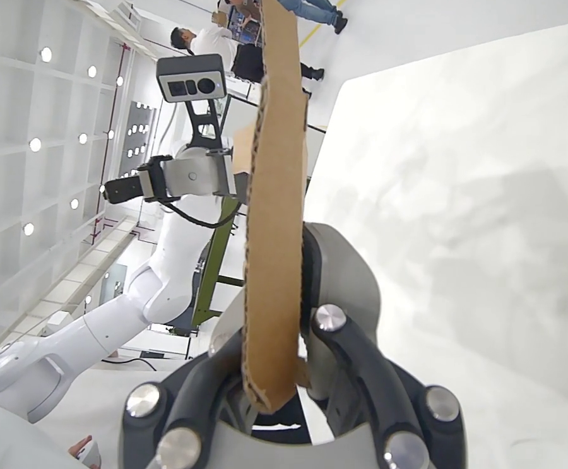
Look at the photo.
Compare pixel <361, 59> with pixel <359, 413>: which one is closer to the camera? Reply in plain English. Pixel <359, 413>, I think.
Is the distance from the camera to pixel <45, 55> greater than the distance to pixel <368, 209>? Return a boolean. true
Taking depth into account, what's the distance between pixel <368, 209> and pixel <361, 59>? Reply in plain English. Around 2.17 meters.
